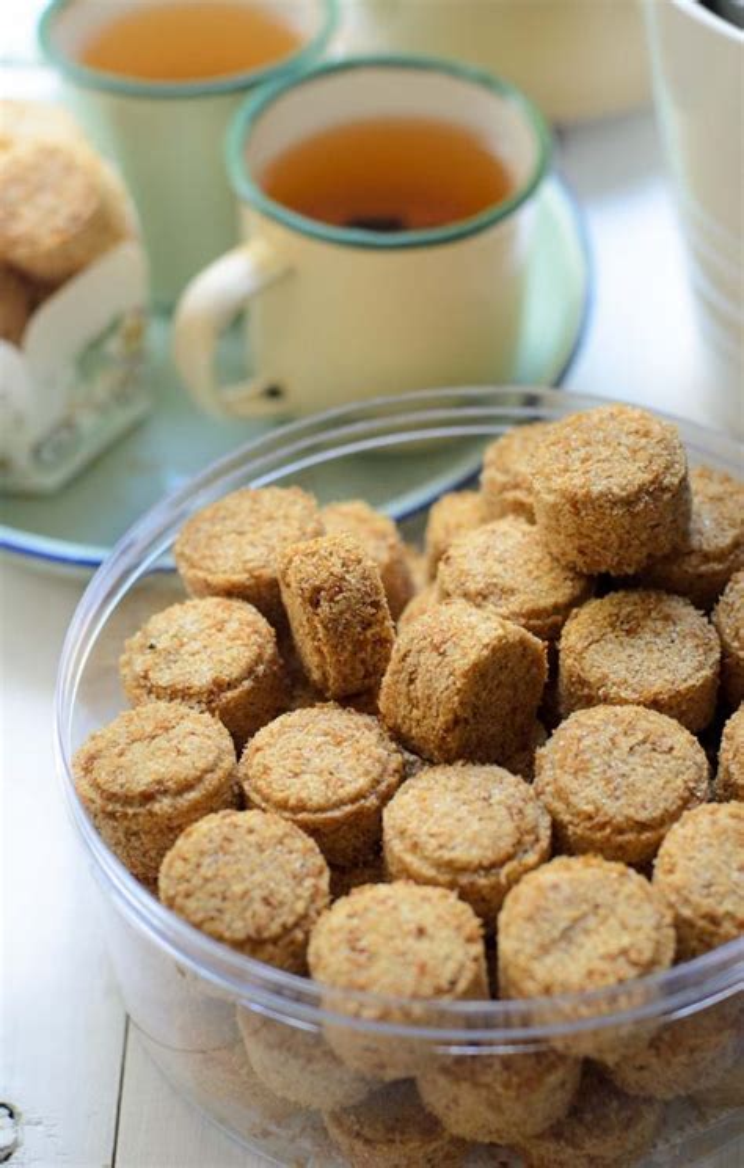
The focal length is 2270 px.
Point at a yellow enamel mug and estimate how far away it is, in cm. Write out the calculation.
Pixel: (366, 273)
Opposite edges: (225, 412), (514, 88)
Apparent size = √((514 − 225)² + (412 − 88)²) = 434 px
Real size ≈ 10.3 cm
Distance = focal length × real size ÷ apparent size = 2270 × 10.3 ÷ 434 = 53.9 cm
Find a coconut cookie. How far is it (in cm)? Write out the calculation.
Pixel: (394, 967)
Opposite edges: (347, 1065), (432, 889)
Apparent size = √((432 − 347)² + (1065 − 889)²) = 195 px
Real size ≈ 3.4 cm
Distance = focal length × real size ÷ apparent size = 2270 × 3.4 ÷ 195 = 39.6 cm
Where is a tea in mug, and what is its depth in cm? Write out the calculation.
Pixel: (388, 175)
Opposite edges: (259, 178), (510, 175)
Apparent size = √((510 − 259)² + (178 − 175)²) = 251 px
Real size ≈ 6.3 cm
Distance = focal length × real size ÷ apparent size = 2270 × 6.3 ÷ 251 = 57.0 cm
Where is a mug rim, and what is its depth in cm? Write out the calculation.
Pixel: (366, 236)
Opposite edges: (225, 157), (551, 148)
Apparent size = √((551 − 225)² + (157 − 148)²) = 326 px
Real size ≈ 7.7 cm
Distance = focal length × real size ÷ apparent size = 2270 × 7.7 ÷ 326 = 53.6 cm
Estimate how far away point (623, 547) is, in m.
0.44
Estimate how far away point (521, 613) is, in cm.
44.7
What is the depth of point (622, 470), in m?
0.44
